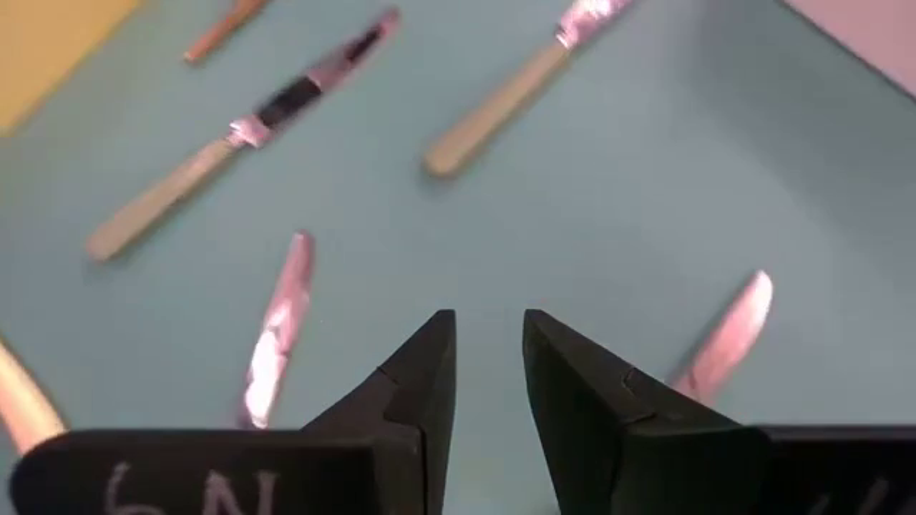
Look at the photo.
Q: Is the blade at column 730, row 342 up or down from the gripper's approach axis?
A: down
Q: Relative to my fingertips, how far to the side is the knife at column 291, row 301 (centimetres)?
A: left: 9.4
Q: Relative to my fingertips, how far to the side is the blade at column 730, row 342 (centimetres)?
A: right: 11.3
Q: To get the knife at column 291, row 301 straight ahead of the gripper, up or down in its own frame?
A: down
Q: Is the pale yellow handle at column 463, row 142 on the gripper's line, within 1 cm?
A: no
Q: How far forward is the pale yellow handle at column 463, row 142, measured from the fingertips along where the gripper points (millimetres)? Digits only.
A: 148
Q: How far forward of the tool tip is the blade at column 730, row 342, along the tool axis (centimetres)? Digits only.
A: 8.5
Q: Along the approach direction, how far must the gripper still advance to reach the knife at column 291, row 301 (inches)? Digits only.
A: 4.8
